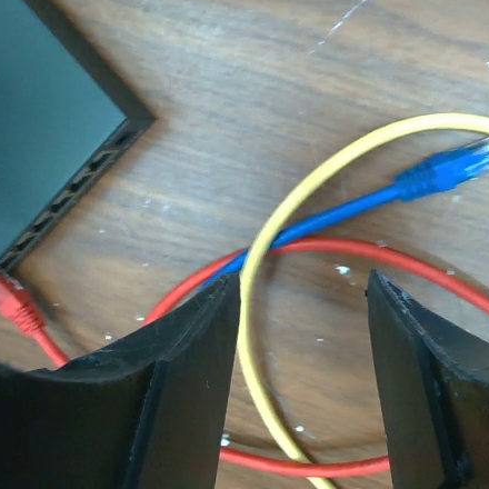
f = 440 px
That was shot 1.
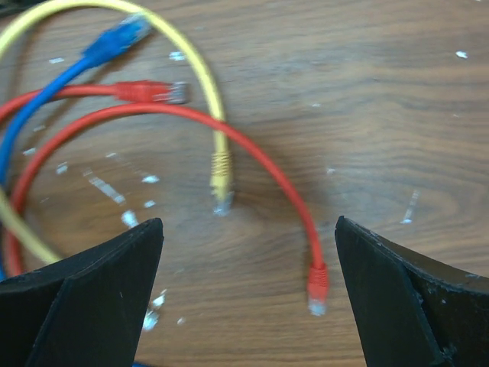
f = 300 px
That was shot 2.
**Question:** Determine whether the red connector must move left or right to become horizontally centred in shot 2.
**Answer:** right

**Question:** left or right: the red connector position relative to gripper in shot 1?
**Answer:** left

